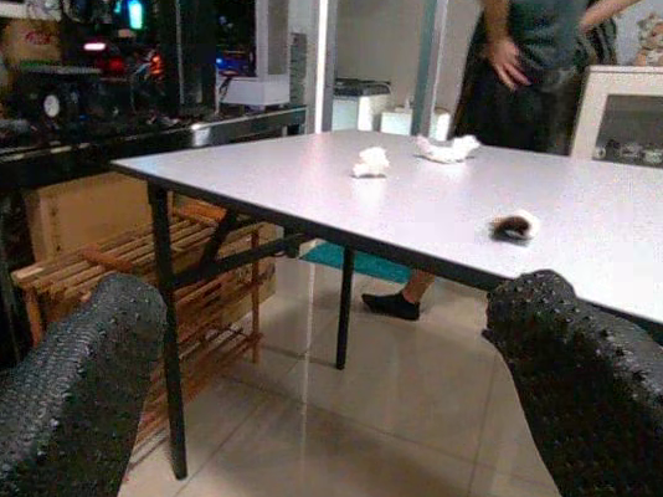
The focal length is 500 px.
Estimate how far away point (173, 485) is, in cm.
106.2
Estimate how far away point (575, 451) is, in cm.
7.6
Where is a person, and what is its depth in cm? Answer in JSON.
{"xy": [532, 39], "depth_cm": 124.9}
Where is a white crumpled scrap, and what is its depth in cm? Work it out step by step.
Pixel: (370, 162)
Edges: (356, 162), (389, 162)
Size in pixels = 389 - 356 = 33 px
Actual size ≈ 5.2 cm
Depth = focal length * actual size / size in pixels = 500 * 5.2 / 33 = 78.8 cm
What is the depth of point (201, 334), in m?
1.310
